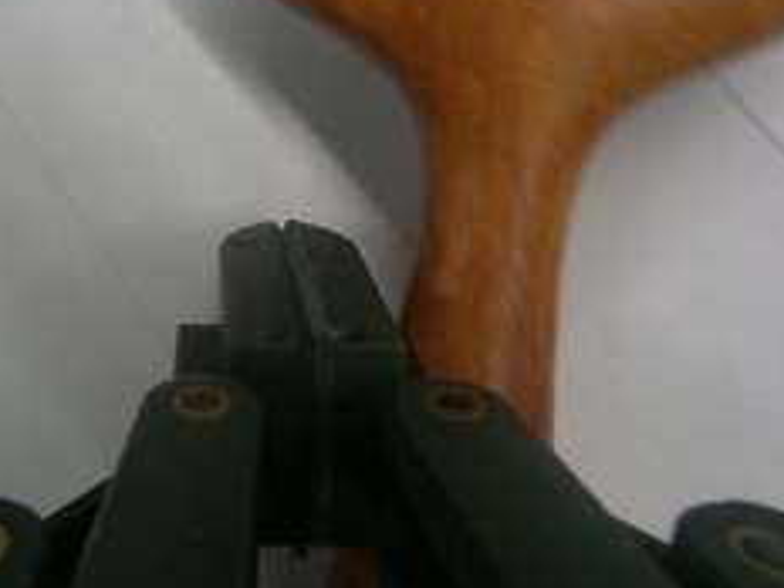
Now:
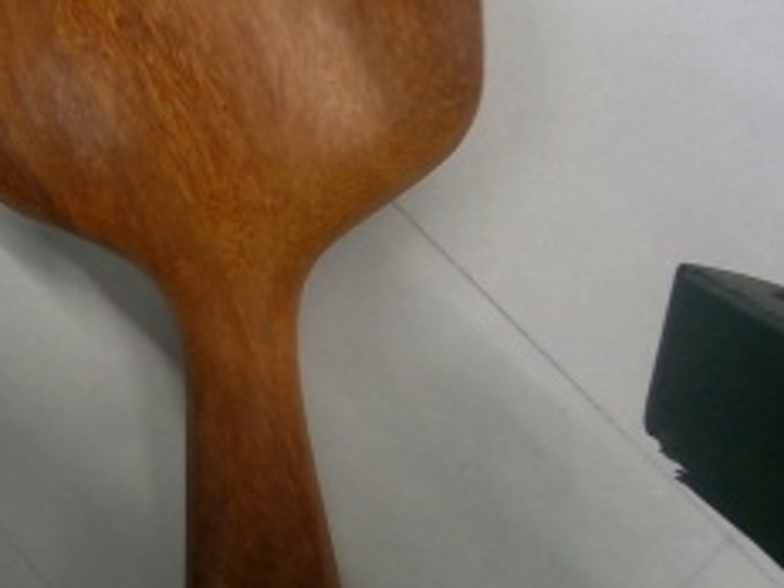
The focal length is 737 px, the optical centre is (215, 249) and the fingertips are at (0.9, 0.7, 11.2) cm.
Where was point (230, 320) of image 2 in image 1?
[509, 158]
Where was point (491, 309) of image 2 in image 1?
out of view
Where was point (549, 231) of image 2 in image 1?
out of view
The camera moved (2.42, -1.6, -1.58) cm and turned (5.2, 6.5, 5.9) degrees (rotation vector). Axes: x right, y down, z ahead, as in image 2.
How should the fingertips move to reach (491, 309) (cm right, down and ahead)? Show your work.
In image 1: out of view, so can't triangulate
Depth: about 13.4 cm
Right of the camera = (x - centre x) * depth / focal length = (491 - 215) * 13.4 / 737 = 5.0 cm
Down from the camera = (y - centre y) * depth / focal length = (309 - 249) * 13.4 / 737 = 1.1 cm
From the fingertips = (right, down, depth) - fingertips = (5.0, 1.1, 13.4) - (0.9, 0.7, 11.2) = (4.1, 0.4, 2.2) cm
Is that point where the fingertips would close? no
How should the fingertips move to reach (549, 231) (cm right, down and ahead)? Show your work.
In image 1: out of view, so can't triangulate
Depth: about 13.5 cm
Right of the camera = (x - centre x) * depth / focal length = (549 - 215) * 13.5 / 737 = 6.1 cm
Down from the camera = (y - centre y) * depth / focal length = (231 - 249) * 13.5 / 737 = -0.3 cm
From the fingertips = (right, down, depth) - fingertips = (6.1, -0.3, 13.5) - (0.9, 0.7, 11.2) = (5.2, -1.0, 2.3) cm
Is that point where the fingertips would close? no
